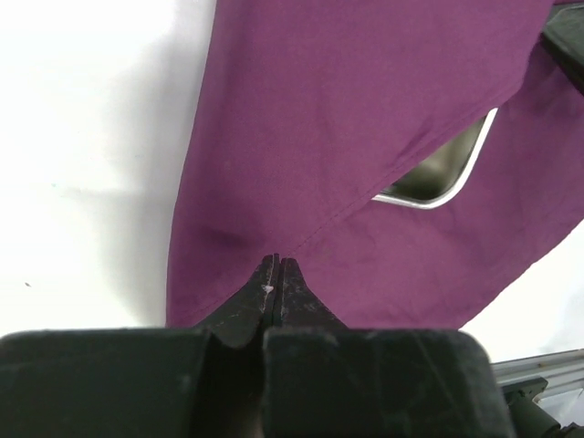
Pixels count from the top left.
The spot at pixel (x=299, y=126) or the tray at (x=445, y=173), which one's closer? The spot at pixel (x=299, y=126)
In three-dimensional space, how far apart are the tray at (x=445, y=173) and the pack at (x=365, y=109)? 7.7 cm
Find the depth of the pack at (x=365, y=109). 16.7 cm
